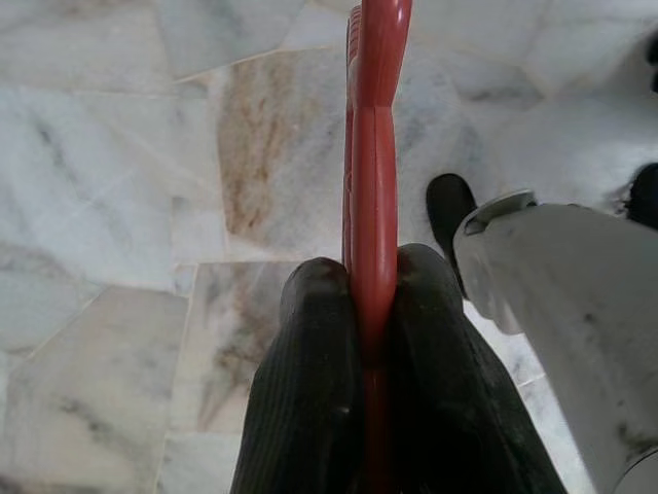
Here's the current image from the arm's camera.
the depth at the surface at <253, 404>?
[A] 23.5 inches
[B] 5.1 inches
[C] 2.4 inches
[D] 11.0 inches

[C]

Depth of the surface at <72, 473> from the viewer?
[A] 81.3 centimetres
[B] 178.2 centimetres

[A]

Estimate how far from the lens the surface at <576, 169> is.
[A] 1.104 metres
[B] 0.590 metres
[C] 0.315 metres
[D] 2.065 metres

[B]

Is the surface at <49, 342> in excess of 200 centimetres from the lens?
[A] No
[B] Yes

[A]

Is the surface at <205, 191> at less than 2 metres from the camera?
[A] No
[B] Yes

[B]

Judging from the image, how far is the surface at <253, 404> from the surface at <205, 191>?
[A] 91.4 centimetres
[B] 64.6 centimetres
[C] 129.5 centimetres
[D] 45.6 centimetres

[B]

